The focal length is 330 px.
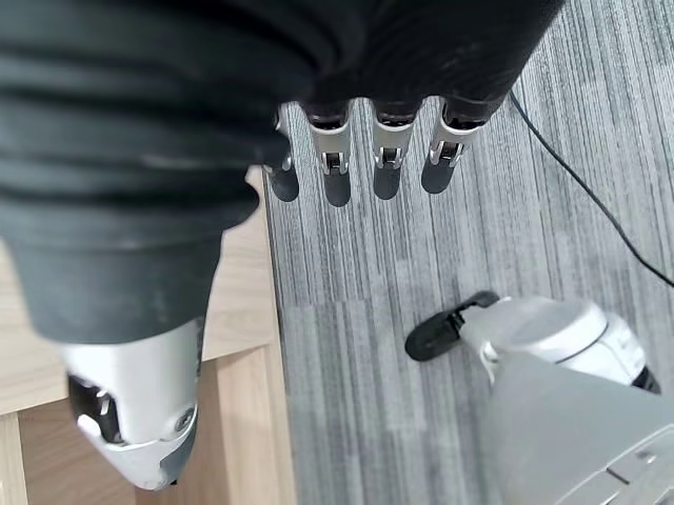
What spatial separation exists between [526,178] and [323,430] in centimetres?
59.2

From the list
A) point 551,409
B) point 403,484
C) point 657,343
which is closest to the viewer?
point 551,409

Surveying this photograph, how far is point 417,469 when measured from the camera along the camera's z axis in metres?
0.61

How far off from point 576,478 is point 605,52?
682mm

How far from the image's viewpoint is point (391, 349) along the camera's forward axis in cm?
62.3

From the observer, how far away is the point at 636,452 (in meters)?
0.15

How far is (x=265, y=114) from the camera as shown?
0.06m

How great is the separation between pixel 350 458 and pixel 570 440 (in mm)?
540

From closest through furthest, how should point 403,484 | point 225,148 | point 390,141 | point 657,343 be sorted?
point 225,148 → point 390,141 → point 657,343 → point 403,484

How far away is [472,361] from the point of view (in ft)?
1.92

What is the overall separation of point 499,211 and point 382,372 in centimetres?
35.5

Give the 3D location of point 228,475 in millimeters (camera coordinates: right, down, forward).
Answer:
(-175, 395, 636)

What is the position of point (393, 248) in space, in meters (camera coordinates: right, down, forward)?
(0.137, -0.035, 0.624)

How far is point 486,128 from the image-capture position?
0.58 m

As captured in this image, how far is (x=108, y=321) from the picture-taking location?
6.2 cm

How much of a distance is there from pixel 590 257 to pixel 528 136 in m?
0.23

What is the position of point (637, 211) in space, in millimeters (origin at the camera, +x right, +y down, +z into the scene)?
(503, -88, 525)

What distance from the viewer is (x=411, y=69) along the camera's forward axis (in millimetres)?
69

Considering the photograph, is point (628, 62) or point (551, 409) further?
point (628, 62)

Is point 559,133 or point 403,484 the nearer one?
point 559,133

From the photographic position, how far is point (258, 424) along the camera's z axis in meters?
0.62

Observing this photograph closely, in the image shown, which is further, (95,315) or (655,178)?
(655,178)

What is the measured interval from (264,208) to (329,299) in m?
0.23
